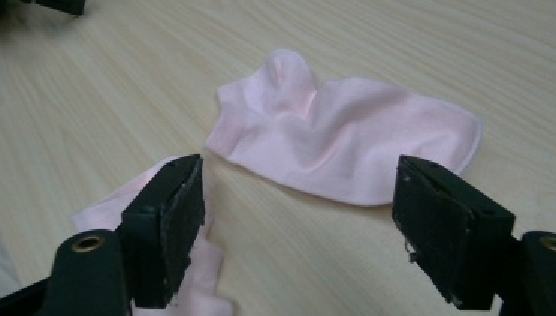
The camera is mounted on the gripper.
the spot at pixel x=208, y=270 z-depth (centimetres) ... 18.5
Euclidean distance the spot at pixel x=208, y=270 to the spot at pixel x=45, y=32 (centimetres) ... 29.3
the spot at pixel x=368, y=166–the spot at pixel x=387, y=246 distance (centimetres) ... 4.6
